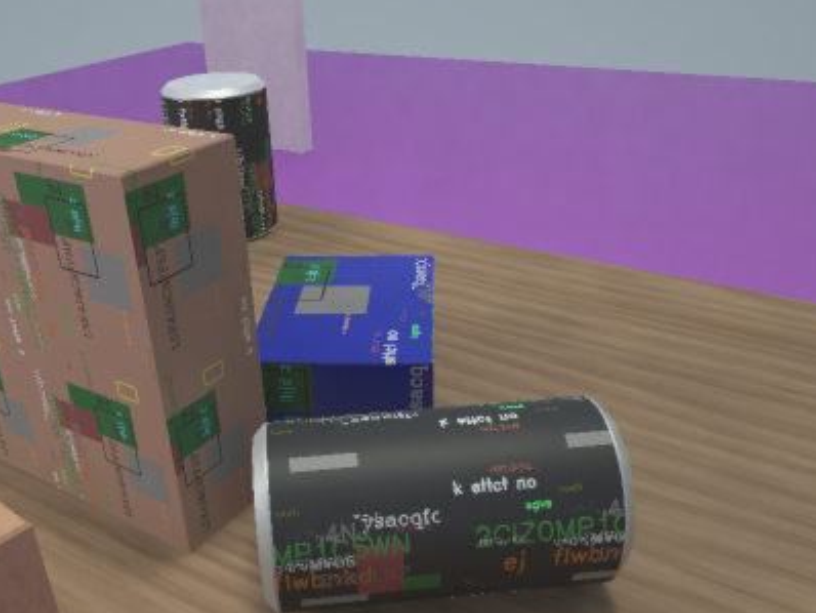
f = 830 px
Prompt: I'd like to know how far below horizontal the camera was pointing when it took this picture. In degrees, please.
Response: ~25 degrees

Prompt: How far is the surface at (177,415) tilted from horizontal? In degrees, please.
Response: ~90 degrees

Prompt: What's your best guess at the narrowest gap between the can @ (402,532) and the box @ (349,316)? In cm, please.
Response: ~4.1 centimetres

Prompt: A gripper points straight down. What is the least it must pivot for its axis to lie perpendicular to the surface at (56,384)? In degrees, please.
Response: ~90 degrees

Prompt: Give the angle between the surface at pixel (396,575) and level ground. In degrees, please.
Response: ~86 degrees

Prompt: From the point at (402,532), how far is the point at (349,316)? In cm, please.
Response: ~15.4 centimetres

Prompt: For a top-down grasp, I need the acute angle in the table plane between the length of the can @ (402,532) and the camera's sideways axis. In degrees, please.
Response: ~9 degrees

